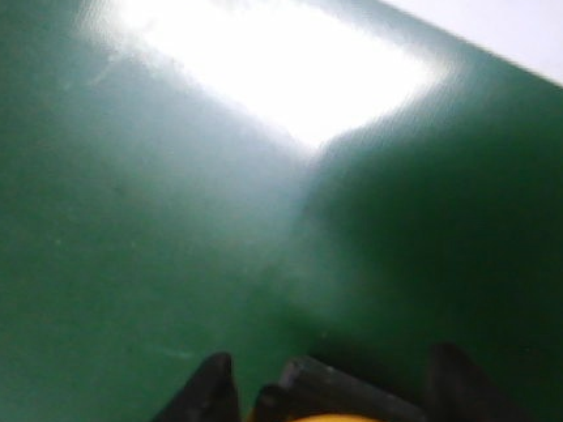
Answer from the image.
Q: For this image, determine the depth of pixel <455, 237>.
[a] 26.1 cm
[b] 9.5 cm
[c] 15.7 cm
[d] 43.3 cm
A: c
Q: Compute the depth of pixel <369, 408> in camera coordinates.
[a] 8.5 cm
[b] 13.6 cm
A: b
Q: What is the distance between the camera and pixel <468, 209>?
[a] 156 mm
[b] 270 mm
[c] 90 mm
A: a
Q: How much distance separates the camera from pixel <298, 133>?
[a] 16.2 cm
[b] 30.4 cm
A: a
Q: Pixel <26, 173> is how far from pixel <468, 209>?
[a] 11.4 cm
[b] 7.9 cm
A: a
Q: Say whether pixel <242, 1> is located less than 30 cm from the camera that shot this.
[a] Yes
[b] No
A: a
